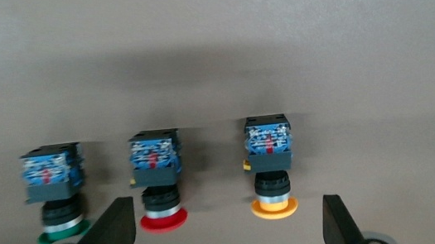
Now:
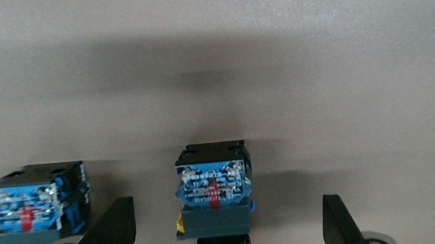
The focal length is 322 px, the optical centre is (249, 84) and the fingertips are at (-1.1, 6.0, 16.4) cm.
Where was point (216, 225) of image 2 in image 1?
[270, 164]
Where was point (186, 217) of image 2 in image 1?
[251, 159]
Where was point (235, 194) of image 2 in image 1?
[282, 144]
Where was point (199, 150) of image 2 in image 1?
[257, 119]
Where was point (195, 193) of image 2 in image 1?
[258, 144]
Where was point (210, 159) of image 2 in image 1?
[266, 123]
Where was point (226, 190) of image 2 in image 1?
[277, 141]
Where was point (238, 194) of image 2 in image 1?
[284, 144]
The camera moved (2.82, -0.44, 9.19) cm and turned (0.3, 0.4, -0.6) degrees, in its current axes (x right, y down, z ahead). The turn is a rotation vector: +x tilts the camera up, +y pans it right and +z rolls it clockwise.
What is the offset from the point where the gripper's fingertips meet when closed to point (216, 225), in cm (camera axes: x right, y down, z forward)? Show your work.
In image 1: (270, 164)
Lens distortion: small
Without the rotation = (270, 164) rotated by (-0.3, -0.4, 0.6) degrees = (267, 166)
Disparity in y = 166 − 225 = -59 px
Pixels from centre = 166 − 84 = 82 px
Depth = (focal length × move down − pixels from centre × move ahead) ÷ disparity = (322 × (-0.44) − 82 × 9.19) ÷ (-59) = (-141.68 − 753.58) ÷ (-59) = -895.26 ÷ (-59) = 15.2 cm
Right of the camera = (x − centre x) × depth ÷ focal length = (216 − 249) × 15.2 ÷ 322 = -1.6 cm
Down from the camera = (y − centre y) × depth ÷ focal length = (225 − 84) × 15.2 ÷ 322 = 6.7 cm
From the fingertips = (right, down, depth) − fingertips = (-1.6, 6.7, 15.2) − (-1.1, 6.0, 16.4) = (-0.5, 0.7, -1.2) cm
Between the fingers? yes
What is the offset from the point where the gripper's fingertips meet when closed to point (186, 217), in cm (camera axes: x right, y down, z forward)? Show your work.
In image 1: (251, 159)
Lens distortion: small
Without the rotation = (251, 159) rotated by (-0.3, -0.4, 0.6) degrees = (248, 161)
Disparity in x = 248 − 186 = 62 px
Pixels from centre = 248 − 249 = -1 px
Depth = (focal length × move right − pixels from centre × move ahead) ÷ disparity = (322 × 2.82 − (-1) × 9.19) ÷ 62 = (908.04 − (-9.19)) ÷ 62 = 917.23 ÷ 62 = 14.8 cm
Right of the camera = (x − centre x) × depth ÷ focal length = (186 − 249) × 14.8 ÷ 322 = -2.9 cm
Down from the camera = (y − centre y) × depth ÷ focal length = (217 − 84) × 14.8 ÷ 322 = 6.1 cm
From the fingertips = (right, down, depth) − fingertips = (-2.9, 6.1, 14.8) − (-1.1, 6.0, 16.4) = (-1.8, 0.1, -1.6) cm
Between the fingers? yes
